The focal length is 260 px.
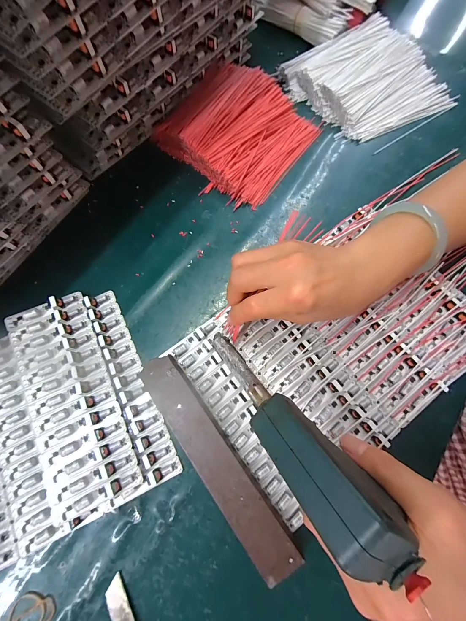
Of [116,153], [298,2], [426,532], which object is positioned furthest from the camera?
[298,2]

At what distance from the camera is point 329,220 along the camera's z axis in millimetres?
314

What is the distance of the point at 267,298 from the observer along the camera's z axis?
0.683 feet

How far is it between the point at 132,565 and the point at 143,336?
0.195m

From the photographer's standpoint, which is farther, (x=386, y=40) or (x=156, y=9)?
(x=386, y=40)

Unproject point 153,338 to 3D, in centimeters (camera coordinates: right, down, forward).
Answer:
(-8.2, 2.8, 27.2)

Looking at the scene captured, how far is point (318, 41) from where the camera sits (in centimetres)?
37.2

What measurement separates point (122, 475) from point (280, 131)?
41.2 cm

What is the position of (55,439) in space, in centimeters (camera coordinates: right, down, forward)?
(-15.8, 11.5, 23.4)

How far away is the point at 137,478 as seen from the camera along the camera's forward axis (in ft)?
0.754

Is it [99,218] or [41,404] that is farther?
[99,218]

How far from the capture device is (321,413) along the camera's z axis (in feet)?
0.807

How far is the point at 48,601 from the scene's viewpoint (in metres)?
0.216

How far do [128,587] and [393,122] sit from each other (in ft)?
1.883

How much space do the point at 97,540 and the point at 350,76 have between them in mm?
580

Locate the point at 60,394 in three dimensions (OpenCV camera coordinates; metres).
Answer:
(-0.159, 0.077, 0.242)

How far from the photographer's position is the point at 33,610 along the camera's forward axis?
0.702 feet

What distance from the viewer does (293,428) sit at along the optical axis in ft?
0.476

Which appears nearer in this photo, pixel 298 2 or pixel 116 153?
pixel 116 153

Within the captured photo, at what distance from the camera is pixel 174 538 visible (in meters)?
0.227

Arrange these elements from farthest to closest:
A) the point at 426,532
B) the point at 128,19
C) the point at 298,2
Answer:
the point at 298,2, the point at 128,19, the point at 426,532

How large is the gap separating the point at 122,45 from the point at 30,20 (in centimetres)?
7.8

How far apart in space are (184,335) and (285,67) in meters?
0.383
